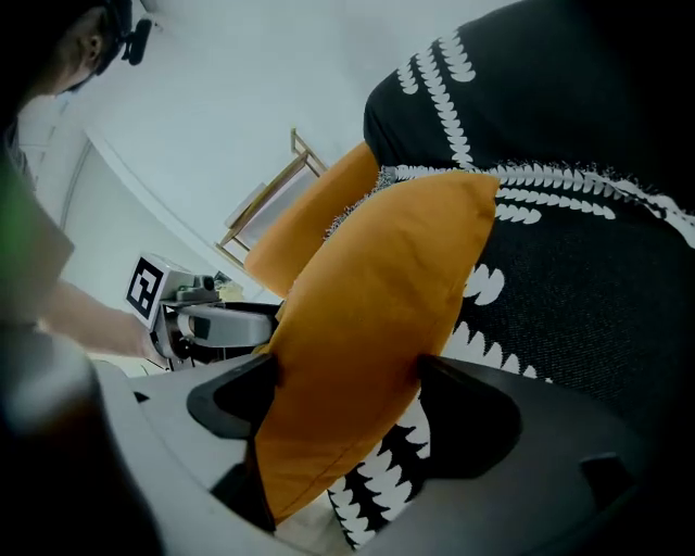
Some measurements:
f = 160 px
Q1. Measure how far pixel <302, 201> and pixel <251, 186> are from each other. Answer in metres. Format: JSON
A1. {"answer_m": 0.758}

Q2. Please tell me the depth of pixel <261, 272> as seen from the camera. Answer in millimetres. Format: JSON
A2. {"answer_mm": 452}

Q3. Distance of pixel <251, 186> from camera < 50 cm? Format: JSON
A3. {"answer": false}

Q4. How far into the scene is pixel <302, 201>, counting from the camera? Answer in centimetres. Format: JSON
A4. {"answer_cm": 43.2}

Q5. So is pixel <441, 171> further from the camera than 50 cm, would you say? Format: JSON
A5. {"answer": false}

